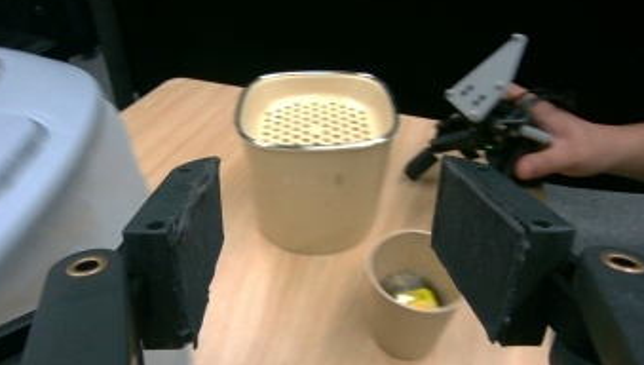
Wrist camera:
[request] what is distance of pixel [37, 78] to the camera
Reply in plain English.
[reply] Looks like 14.1 centimeters.
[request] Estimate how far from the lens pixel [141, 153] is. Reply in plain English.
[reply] That's 54.4 centimeters.
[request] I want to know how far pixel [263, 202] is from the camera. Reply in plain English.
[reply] The depth is 38.9 centimeters.
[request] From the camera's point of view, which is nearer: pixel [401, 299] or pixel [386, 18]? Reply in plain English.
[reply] Pixel [401, 299] is closest.
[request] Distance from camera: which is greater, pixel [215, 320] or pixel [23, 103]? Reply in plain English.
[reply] The more distant is pixel [215, 320].
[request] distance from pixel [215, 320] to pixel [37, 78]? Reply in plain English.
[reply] Somewhere around 25.9 centimeters.
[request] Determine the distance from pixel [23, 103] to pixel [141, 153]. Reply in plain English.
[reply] Straight line: 44.2 centimeters.
